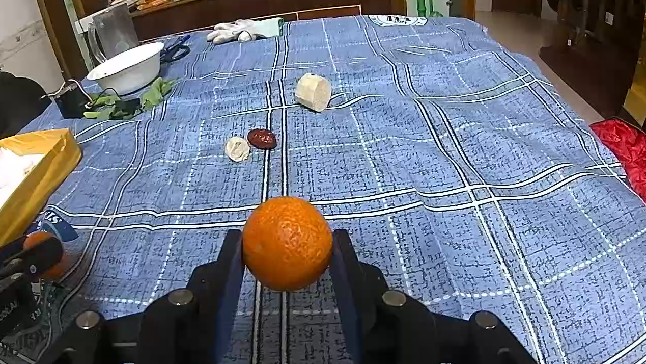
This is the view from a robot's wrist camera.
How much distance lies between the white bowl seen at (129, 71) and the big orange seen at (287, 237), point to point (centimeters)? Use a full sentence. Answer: The 3D distance between the white bowl seen at (129, 71) and the big orange seen at (287, 237) comes to 45.7 centimeters.
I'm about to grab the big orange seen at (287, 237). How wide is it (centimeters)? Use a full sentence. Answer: In reality, the big orange seen at (287, 237) is 3.1 centimeters wide.
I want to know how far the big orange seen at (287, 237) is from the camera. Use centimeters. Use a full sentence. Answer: The big orange seen at (287, 237) lies at roughly 10.0 centimeters from the camera.
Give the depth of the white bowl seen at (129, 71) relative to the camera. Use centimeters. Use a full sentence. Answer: The white bowl seen at (129, 71) sits 44.4 centimeters from the camera.
